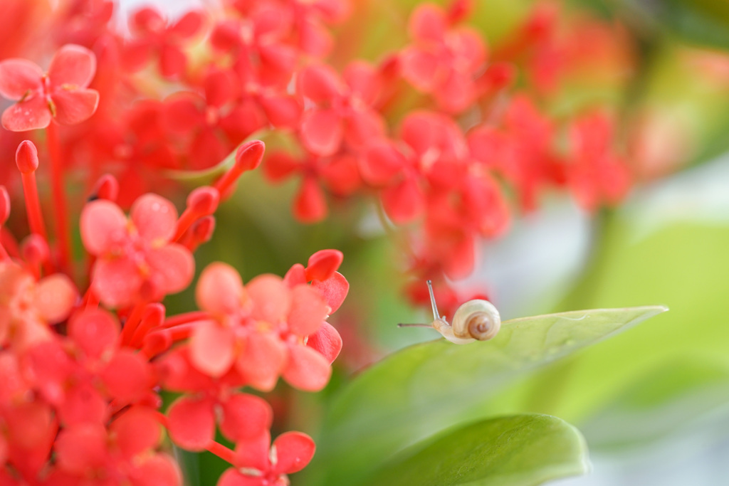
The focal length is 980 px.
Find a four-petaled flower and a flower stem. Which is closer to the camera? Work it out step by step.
Four-petaled flower: pixel (134, 250), depth ≈ 13.6 cm
Flower stem: pixel (59, 196), depth ≈ 17.3 cm
Depths: 13.6 < 17.3
Closer to the camera: four-petaled flower
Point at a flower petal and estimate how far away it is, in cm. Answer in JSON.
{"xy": [262, 361], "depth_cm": 13.2}
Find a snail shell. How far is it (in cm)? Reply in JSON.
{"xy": [471, 323], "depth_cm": 15.4}
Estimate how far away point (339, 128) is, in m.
0.182
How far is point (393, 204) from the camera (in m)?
0.190
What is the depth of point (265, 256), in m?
0.222
